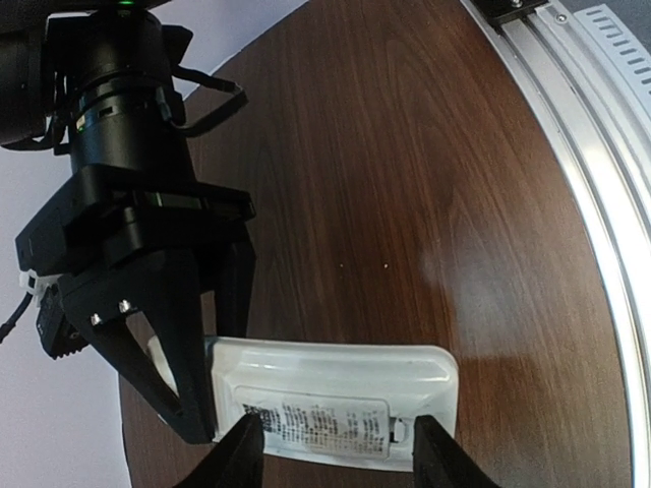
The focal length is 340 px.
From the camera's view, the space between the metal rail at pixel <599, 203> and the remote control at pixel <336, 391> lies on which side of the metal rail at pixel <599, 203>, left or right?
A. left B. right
A.
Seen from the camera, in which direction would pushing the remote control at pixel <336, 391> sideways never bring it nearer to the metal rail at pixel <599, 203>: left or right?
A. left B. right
A.
